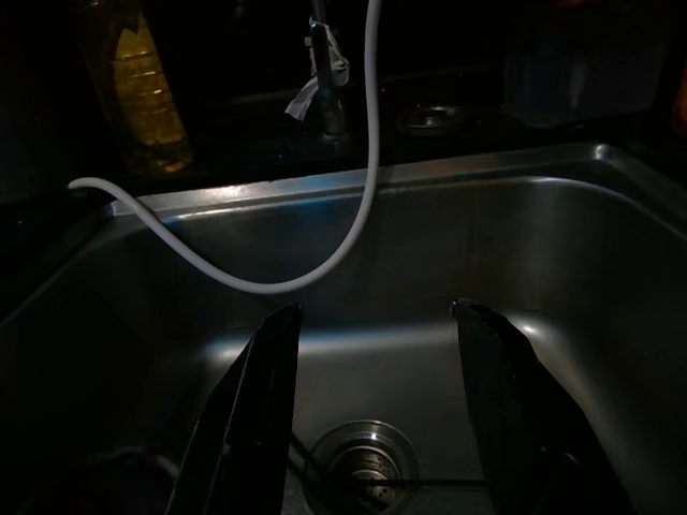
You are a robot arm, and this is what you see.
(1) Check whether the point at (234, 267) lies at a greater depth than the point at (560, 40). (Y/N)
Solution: Y.
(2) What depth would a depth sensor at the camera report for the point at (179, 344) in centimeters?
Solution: About 50.8 centimeters.
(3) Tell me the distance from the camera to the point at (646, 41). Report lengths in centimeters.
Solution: About 39.5 centimeters.
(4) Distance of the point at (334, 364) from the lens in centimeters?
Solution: About 51.1 centimeters.
